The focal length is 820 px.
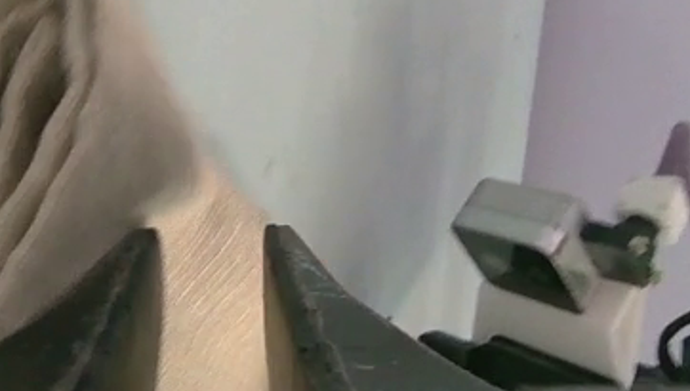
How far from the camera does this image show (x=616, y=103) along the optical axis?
739 mm

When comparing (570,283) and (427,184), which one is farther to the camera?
(427,184)

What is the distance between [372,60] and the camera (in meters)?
0.291

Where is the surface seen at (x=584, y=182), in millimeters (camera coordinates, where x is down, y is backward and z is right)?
(-13, -763, 205)

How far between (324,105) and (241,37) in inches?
2.62

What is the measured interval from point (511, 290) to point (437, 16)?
131 mm

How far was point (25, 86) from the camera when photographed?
107 millimetres

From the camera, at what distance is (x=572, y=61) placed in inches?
29.13

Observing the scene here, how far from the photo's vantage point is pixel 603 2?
720mm

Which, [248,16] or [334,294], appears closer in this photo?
[334,294]

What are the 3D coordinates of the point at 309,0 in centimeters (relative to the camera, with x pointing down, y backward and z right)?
(-5.5, -22.8, -1.0)

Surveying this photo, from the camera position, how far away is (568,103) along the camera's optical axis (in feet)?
2.462

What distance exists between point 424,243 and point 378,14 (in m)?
0.163

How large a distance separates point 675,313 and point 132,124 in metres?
0.723

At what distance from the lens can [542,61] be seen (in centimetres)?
74.9

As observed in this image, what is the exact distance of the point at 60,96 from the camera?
112 mm

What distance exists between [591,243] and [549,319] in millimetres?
33

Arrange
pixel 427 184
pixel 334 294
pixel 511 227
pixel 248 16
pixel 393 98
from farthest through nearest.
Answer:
1. pixel 427 184
2. pixel 393 98
3. pixel 511 227
4. pixel 248 16
5. pixel 334 294

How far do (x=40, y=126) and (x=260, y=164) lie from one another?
0.347 feet

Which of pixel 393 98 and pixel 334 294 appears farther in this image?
pixel 393 98

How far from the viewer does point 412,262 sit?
1.331ft

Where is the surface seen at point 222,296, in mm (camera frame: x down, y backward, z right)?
(22, -176, -27)

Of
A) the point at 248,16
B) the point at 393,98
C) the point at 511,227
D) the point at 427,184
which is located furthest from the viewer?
the point at 427,184
